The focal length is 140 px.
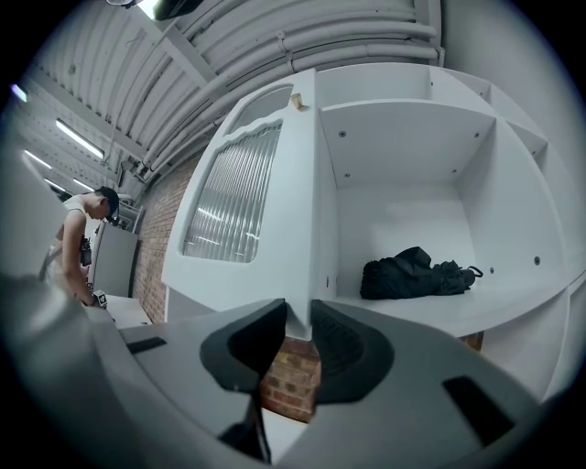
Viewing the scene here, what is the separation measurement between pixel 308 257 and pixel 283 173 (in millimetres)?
97

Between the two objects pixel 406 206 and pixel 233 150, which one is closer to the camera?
pixel 233 150

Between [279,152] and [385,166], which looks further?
[385,166]

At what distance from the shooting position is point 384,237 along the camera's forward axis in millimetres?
311

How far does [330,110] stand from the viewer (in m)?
0.191

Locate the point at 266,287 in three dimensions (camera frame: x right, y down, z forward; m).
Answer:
(-0.027, 0.051, 0.123)

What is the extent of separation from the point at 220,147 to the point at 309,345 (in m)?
0.590

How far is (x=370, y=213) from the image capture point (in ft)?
1.119

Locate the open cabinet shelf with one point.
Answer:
(458, 306)

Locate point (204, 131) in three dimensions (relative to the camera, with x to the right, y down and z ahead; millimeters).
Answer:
(-904, -1010, 1043)

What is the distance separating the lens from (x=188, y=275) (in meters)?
0.165

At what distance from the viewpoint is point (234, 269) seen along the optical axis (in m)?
0.139

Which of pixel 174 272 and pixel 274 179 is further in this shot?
pixel 174 272

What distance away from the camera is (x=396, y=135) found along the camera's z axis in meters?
0.206

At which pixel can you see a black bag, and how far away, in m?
(416,272), 0.198 m

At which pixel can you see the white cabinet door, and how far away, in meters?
[247,183], 0.191 meters

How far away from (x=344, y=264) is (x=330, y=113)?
1.062ft

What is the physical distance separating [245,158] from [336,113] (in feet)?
0.588

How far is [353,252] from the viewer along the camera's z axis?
329mm

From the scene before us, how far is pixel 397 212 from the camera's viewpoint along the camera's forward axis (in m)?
0.314
